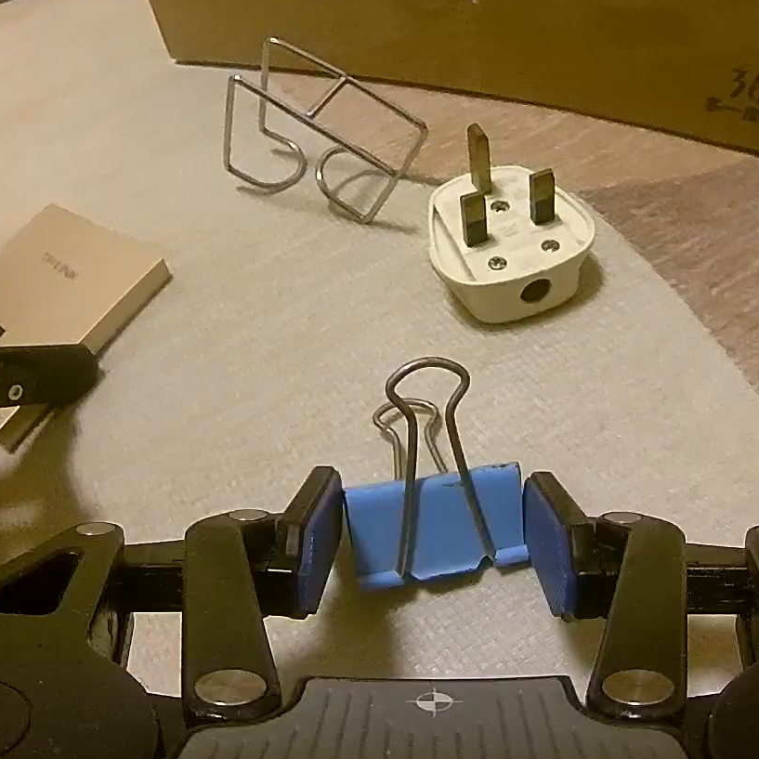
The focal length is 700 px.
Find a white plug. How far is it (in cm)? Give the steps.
Position in the image: (509, 242)
Edge pixels: (464, 306), (546, 169)
Size in the image = √((546 - 464)² + (306 - 169)²) = 160 px
Actual size ≈ 4.6 cm
Distance from the camera = focal length × actual size / size in the image = 700 × 4.6 / 160 = 20.1 cm
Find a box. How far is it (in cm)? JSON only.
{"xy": [715, 61], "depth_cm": 22.1}
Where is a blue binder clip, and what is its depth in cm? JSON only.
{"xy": [416, 530], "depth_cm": 14.4}
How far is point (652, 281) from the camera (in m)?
0.211
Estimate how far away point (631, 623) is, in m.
0.069
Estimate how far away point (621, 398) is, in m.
0.186
